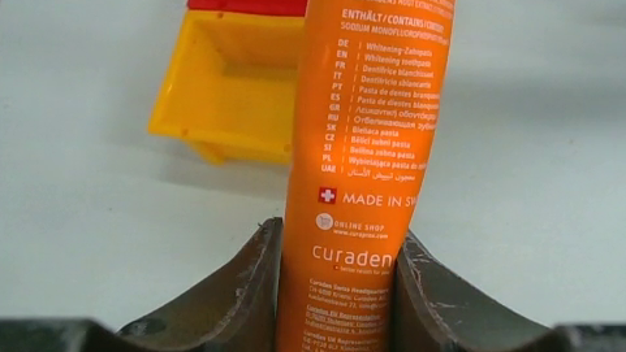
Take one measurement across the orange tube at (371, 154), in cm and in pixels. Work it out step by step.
Actual size ≈ 2.8 cm
Edges: (294, 144), (426, 162)
Apparent size = sqrt((426 - 294)^2 + (162 - 144)^2) = 133 px
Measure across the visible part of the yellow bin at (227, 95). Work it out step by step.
Actual size ≈ 13.4 cm
Edges: (217, 163), (232, 13)
Apparent size = sqrt((232 - 217)^2 + (163 - 13)^2) = 151 px
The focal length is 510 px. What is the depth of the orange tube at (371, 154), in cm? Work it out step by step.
Distance from the camera = focal length * actual size / apparent size = 510 * 2.8 / 133 = 10.7 cm
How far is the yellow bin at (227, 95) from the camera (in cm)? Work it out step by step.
Distance from the camera = focal length * actual size / apparent size = 510 * 13.4 / 151 = 45.3 cm
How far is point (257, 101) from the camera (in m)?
0.494
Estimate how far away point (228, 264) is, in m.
0.112
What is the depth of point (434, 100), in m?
0.107
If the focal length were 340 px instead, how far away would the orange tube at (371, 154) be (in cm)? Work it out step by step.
Distance from the camera = focal length * actual size / apparent size = 340 * 2.8 / 133 = 7.2 cm
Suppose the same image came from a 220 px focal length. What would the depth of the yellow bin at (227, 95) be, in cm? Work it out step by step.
Distance from the camera = focal length * actual size / apparent size = 220 * 13.4 / 151 = 19.5 cm
